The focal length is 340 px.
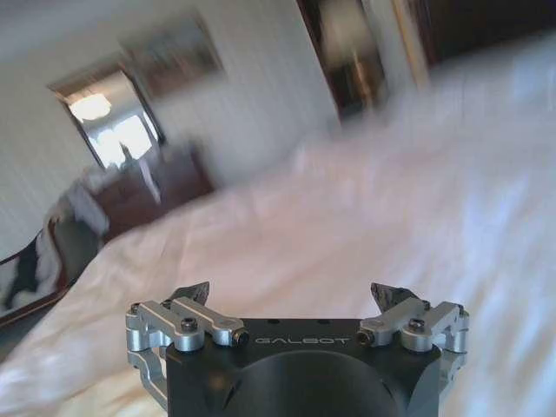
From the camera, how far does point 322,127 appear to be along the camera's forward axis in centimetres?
376.6

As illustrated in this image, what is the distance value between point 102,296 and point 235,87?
2.908m

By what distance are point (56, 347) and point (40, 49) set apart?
3.346 meters

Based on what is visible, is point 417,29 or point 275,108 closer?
point 417,29

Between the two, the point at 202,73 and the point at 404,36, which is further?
the point at 202,73

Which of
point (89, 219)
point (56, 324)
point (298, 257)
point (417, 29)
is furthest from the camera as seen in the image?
point (89, 219)

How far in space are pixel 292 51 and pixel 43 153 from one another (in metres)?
2.697

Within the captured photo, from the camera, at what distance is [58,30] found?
310.6cm

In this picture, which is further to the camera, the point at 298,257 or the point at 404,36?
the point at 404,36

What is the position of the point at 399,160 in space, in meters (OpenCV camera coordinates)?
(0.299, -0.122, 0.814)

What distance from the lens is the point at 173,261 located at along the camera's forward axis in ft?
3.548

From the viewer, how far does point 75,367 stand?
2.319 ft

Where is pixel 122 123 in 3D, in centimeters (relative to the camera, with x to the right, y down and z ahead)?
(-150.3, -86.8, 335.5)

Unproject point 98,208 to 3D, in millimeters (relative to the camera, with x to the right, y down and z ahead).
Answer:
(-1576, -20, 3031)

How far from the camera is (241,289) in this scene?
0.713 m

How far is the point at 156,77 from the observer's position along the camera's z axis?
3.353 meters

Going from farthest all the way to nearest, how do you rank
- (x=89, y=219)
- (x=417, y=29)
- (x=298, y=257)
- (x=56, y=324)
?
(x=89, y=219) > (x=417, y=29) > (x=56, y=324) > (x=298, y=257)

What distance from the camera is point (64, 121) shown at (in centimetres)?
327.8

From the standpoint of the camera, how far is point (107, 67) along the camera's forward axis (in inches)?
127.87

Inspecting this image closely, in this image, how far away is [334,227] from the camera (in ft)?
2.509

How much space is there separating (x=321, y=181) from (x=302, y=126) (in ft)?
8.942

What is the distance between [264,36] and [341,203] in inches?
123.99

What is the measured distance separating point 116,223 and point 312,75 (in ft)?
8.156
